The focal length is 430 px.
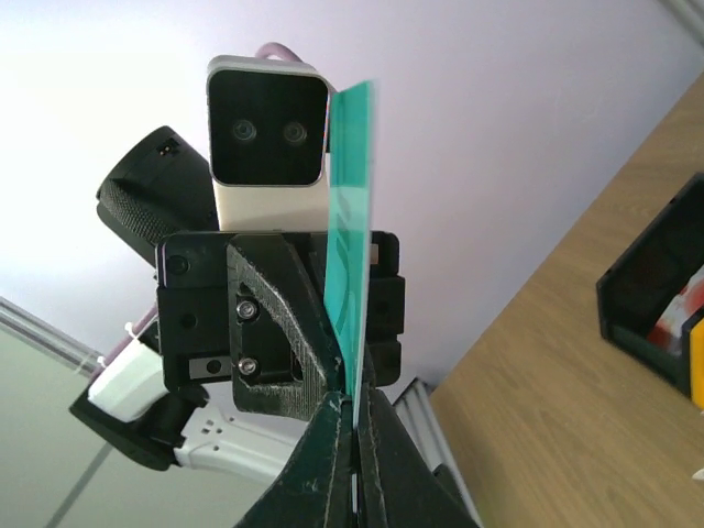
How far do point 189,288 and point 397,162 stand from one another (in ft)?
1.818

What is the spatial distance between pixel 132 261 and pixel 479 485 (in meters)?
0.591

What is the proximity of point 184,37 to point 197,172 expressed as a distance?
48.4cm

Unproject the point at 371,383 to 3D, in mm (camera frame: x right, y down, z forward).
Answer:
(4, 27, 98)

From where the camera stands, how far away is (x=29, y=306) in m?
0.680

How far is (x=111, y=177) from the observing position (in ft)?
0.715

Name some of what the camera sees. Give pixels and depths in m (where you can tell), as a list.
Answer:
- black bin [659, 288]: 0.430 m
- card [350, 252]

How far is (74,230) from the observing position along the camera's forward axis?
0.656 metres

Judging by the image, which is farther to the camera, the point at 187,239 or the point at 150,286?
the point at 150,286

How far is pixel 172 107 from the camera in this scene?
2.039 ft

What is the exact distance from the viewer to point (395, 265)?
19.3 centimetres

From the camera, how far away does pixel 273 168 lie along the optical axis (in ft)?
0.539

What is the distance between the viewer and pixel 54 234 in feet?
2.146

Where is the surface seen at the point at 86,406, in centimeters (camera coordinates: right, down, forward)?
(-26.3, 13.8, 41.9)

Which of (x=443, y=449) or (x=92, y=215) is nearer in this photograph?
(x=443, y=449)

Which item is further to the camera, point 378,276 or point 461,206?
point 461,206

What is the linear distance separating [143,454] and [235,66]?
43.5 cm

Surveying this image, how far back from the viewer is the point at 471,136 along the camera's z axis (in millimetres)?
672
